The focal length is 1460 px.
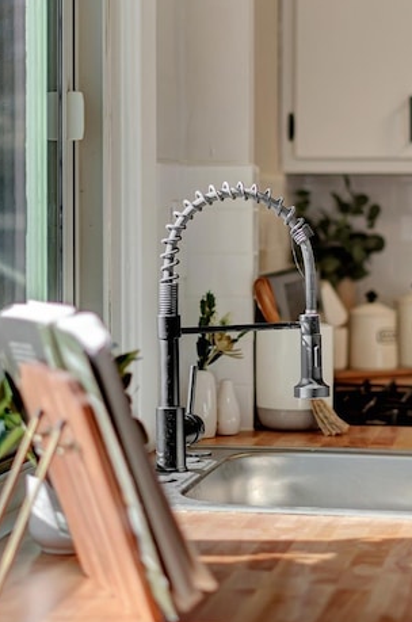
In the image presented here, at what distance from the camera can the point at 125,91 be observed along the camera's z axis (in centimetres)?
270

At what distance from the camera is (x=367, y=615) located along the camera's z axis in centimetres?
163

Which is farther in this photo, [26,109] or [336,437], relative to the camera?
[336,437]

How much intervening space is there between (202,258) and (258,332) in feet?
0.66

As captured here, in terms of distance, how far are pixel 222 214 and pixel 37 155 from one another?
71 cm

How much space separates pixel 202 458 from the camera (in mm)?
2657

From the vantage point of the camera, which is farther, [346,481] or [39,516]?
[346,481]

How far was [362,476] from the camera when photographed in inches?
104

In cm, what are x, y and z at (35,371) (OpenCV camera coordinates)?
(-19, 7, 161)

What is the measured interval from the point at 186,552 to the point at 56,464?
204 mm

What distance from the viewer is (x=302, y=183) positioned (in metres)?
4.02

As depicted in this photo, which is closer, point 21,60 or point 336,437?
point 21,60

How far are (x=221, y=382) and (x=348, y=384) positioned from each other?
683 millimetres

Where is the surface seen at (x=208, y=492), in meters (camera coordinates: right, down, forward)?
(0.00, 0.31, 2.51)

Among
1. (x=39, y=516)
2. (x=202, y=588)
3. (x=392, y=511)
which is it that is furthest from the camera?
(x=392, y=511)

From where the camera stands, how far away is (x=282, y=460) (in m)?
2.68

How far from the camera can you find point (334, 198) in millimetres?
3994

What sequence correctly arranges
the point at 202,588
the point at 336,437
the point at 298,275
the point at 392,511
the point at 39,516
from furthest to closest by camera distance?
the point at 298,275 → the point at 336,437 → the point at 392,511 → the point at 39,516 → the point at 202,588

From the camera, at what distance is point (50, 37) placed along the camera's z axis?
2.53 meters

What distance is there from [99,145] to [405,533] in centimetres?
98

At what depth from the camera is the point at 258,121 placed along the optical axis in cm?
338

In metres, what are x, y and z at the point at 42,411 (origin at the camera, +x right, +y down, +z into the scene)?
(-0.18, 0.11, 1.66)

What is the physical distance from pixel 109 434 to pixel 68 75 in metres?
1.20
